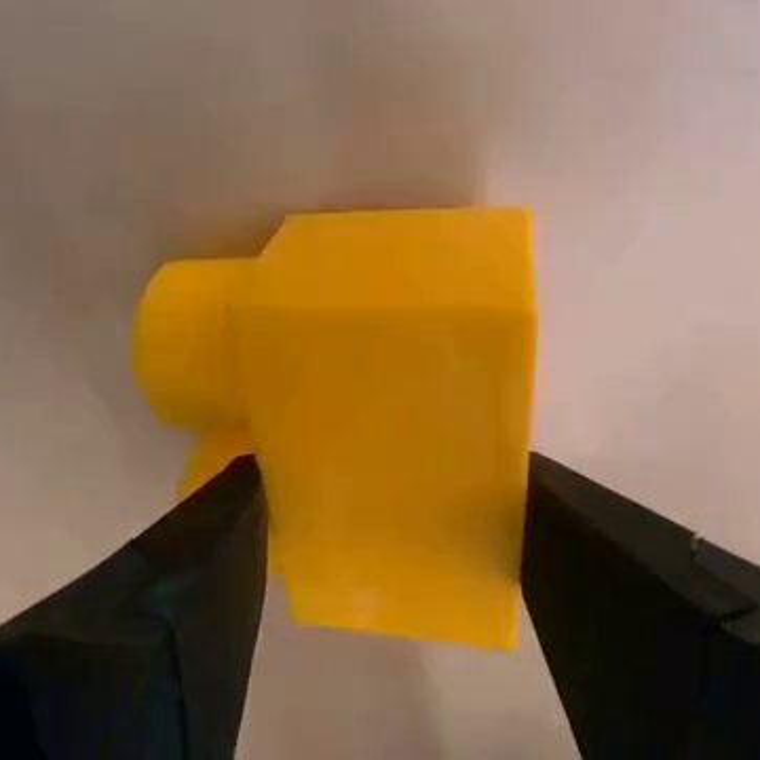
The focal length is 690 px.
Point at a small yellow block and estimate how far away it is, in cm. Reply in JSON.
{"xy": [381, 412], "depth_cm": 8.9}
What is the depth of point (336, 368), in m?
0.09
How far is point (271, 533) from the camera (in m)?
0.10
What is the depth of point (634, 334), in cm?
13.4
